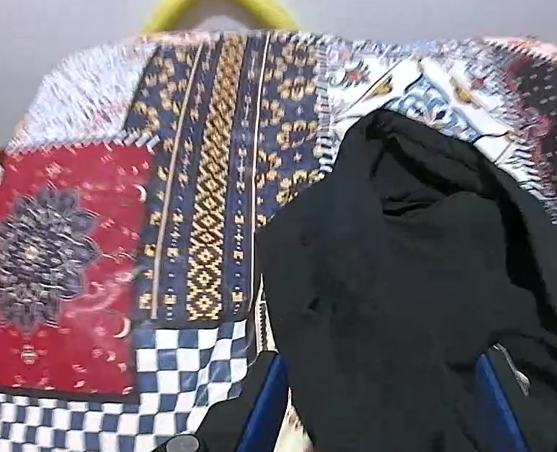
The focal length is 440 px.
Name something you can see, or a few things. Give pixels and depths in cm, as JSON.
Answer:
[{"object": "patchwork bedspread", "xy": [209, 161], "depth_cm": 36.5}, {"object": "large black hooded garment", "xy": [424, 282], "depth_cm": 23.3}]

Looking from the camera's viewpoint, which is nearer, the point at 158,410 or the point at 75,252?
the point at 158,410

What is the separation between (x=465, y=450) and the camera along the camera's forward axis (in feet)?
0.57

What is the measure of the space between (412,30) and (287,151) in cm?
95.7

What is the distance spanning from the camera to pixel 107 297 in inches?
11.47

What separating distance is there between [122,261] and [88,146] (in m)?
0.11

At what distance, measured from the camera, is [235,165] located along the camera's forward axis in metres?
0.37

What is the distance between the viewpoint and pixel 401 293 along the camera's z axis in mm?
230

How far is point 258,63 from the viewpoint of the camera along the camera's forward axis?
44.2cm

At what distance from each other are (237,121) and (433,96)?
184 mm

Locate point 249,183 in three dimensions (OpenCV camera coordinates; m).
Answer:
(-0.024, -0.035, 0.359)

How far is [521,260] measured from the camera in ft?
0.79

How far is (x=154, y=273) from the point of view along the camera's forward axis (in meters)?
0.30

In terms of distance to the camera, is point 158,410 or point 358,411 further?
point 158,410

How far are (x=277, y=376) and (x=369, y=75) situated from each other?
1.196ft

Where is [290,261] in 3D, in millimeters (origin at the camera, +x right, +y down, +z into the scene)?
(7, 22, 269)

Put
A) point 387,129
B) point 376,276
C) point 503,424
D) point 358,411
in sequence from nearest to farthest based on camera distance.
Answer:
1. point 503,424
2. point 358,411
3. point 376,276
4. point 387,129

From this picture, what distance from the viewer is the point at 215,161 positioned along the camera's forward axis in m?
0.37
